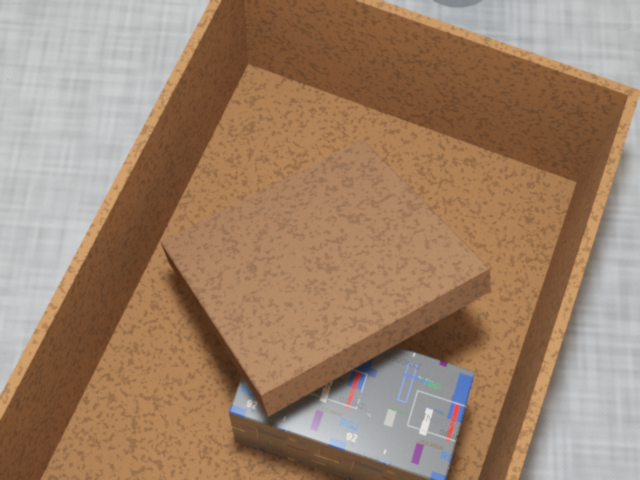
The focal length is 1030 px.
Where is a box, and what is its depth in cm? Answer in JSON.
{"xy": [323, 273], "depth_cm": 57.1}
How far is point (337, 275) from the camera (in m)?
0.569
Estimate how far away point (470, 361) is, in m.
0.663
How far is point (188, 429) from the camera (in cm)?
64.0
